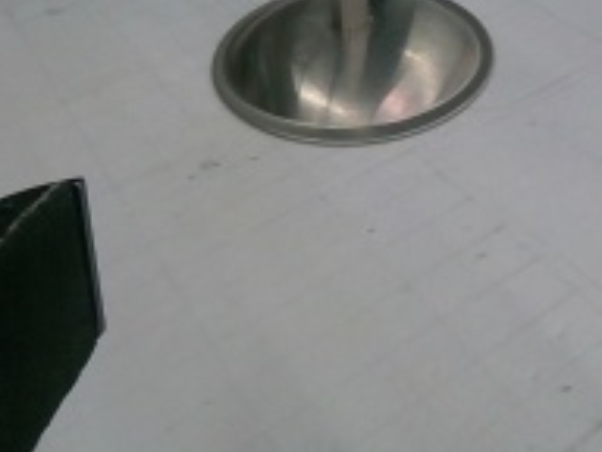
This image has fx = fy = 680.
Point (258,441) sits 216 mm from the camera.
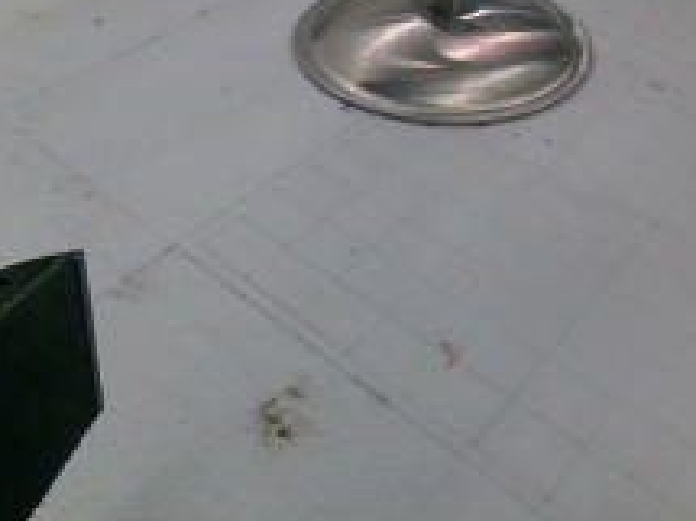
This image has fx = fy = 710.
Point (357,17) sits 362 mm from the camera.
